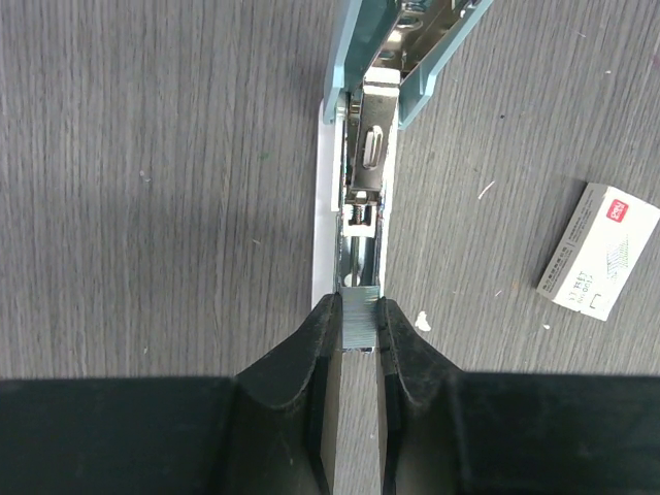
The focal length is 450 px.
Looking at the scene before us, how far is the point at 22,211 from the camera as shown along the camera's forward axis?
0.562 feet

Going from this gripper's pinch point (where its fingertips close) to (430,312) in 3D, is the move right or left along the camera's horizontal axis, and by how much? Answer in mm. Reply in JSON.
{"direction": "right", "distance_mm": 37}

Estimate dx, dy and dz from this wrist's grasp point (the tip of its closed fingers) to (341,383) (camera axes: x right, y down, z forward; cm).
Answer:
(-0.3, 4.3, 5.5)

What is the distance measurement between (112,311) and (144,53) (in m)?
0.10

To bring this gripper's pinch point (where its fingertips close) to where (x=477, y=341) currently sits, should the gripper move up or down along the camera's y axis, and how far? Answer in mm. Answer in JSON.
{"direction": "down", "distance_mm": 26}

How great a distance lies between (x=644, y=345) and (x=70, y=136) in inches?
10.85

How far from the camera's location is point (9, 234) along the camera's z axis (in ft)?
0.57

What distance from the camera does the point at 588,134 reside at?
184 mm

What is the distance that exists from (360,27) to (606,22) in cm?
13.1

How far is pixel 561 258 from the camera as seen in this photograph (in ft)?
0.62

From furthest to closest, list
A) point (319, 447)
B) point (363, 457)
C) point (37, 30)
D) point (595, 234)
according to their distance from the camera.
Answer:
point (363, 457) → point (595, 234) → point (37, 30) → point (319, 447)

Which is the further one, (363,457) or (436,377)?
(363,457)

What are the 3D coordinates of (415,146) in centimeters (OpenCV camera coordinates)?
(3.5, -4.1, 17.8)

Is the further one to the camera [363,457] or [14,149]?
[363,457]

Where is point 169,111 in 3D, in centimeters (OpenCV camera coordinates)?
(-5.8, -4.9, 16.7)

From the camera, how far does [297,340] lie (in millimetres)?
101

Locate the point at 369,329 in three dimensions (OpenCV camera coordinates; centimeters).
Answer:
(1.3, 2.6, 14.1)

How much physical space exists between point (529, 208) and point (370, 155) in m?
0.09

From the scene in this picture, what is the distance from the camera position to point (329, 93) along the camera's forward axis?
0.425ft

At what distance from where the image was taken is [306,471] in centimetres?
6.3

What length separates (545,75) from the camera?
0.17 m

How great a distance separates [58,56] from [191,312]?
103 millimetres

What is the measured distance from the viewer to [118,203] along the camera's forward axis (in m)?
0.17

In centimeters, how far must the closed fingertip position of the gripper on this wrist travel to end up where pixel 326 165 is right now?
5.8

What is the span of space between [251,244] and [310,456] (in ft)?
0.41

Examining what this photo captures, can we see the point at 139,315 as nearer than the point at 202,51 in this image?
No

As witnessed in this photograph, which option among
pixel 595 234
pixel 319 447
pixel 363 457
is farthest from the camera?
pixel 363 457
